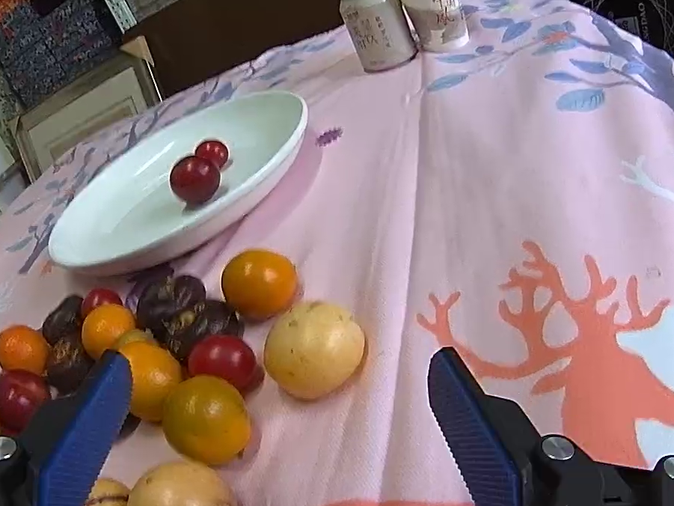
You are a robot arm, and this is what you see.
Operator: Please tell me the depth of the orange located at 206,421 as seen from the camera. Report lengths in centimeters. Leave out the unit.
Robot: 16.9
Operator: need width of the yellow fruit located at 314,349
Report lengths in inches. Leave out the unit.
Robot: 1.6
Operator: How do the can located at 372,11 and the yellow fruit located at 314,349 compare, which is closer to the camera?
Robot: yellow fruit
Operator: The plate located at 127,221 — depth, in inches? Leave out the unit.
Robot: 16.5
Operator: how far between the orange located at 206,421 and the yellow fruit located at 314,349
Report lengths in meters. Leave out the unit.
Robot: 0.051
